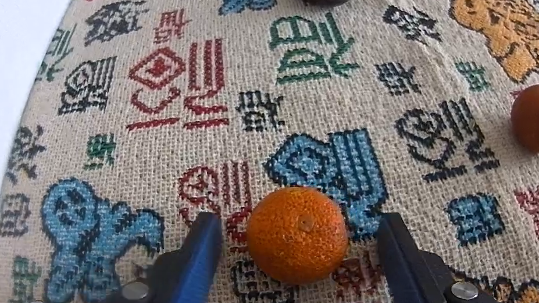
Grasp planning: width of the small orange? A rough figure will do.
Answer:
about 3 centimeters
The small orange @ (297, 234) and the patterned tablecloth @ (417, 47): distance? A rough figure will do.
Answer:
about 13 centimeters
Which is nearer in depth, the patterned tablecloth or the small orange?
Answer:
the small orange
